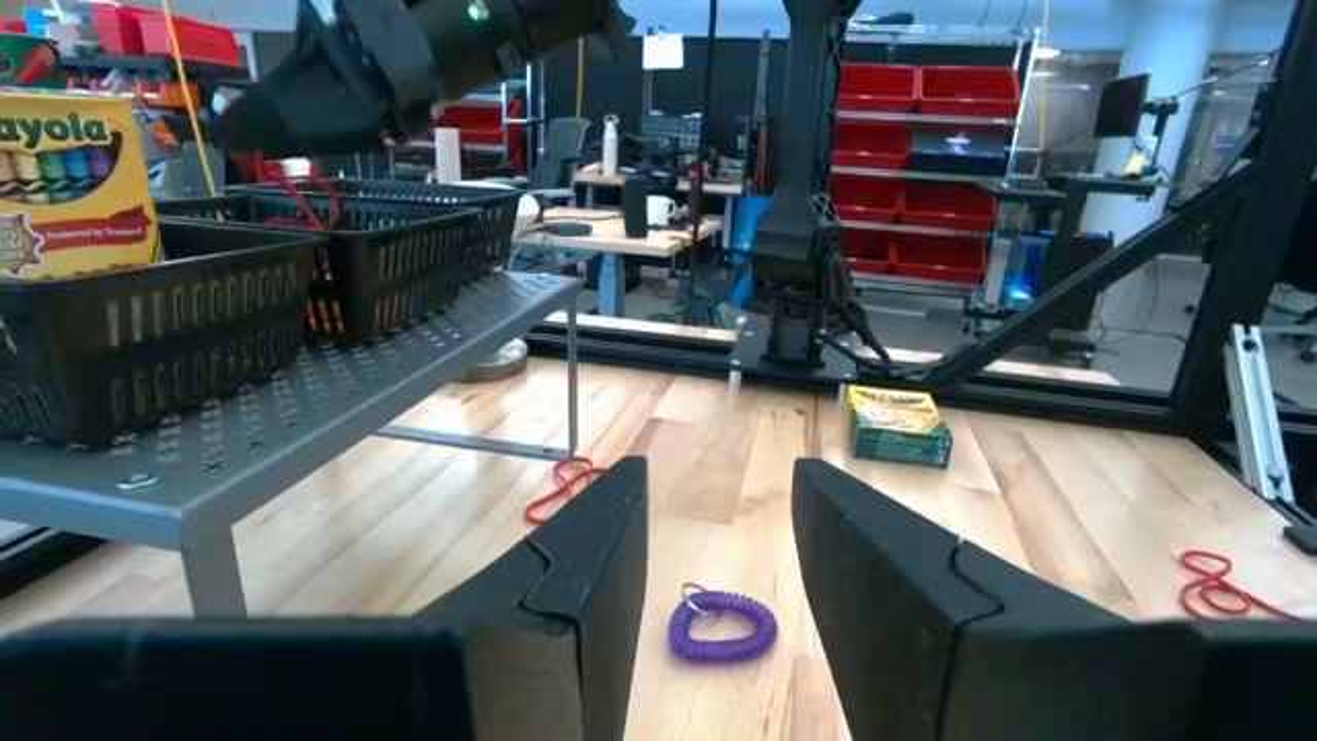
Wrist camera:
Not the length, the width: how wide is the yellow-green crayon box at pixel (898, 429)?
Best guess: 3.0 in.
